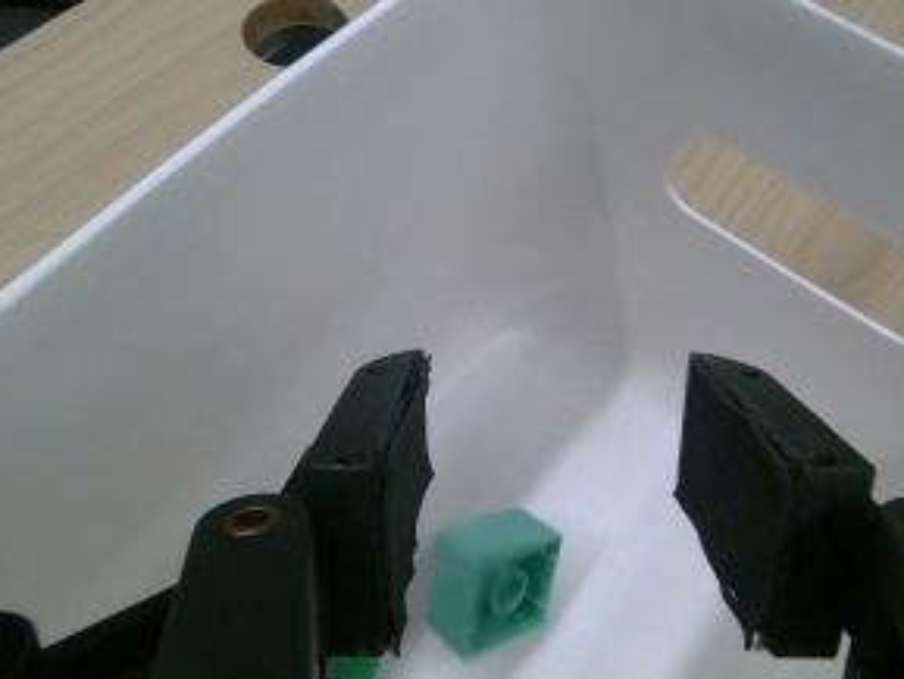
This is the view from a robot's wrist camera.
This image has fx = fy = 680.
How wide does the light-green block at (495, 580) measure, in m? 0.033
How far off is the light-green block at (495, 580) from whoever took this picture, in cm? 18.4
